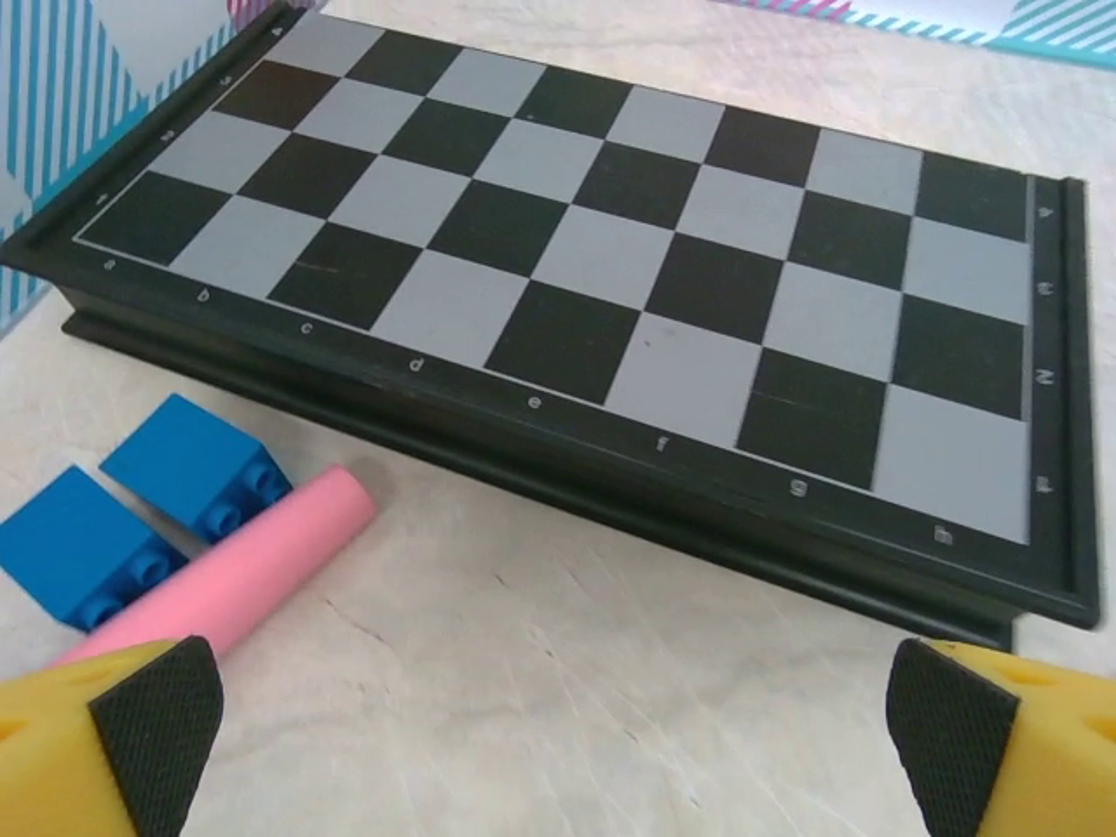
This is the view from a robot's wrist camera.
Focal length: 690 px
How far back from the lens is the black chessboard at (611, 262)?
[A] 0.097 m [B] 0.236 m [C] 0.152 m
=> [B]
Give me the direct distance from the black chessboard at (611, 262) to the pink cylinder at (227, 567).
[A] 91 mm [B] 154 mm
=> [B]
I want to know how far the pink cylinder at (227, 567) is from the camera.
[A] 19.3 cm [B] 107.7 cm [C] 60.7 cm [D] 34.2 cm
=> [A]
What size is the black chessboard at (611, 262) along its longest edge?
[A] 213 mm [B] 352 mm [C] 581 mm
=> [B]
